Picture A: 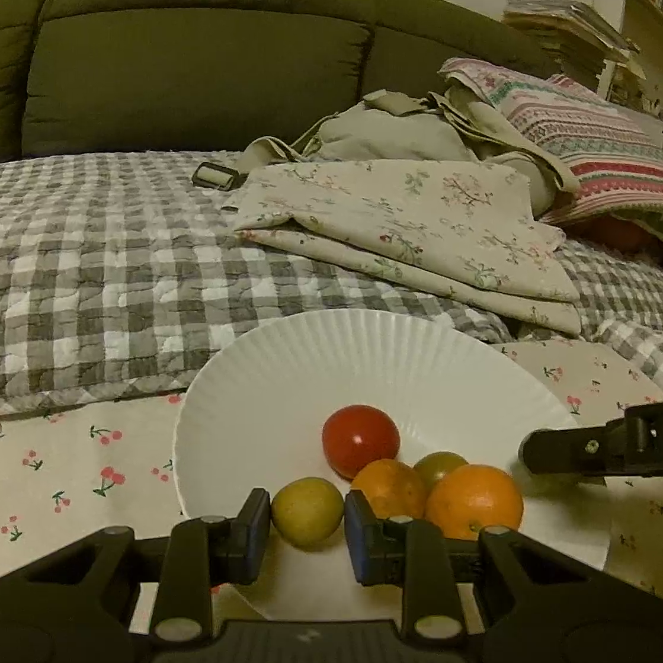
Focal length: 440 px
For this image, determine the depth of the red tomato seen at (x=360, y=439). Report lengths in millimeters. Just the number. 202
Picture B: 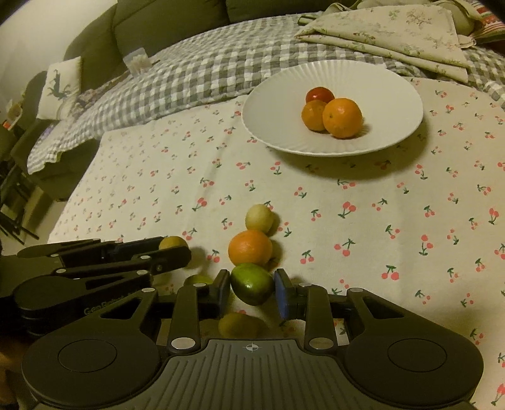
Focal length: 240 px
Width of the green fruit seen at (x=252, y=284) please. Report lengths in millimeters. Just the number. 28
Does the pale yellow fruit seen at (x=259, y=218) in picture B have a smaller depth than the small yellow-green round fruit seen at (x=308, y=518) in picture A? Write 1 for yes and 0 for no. 0
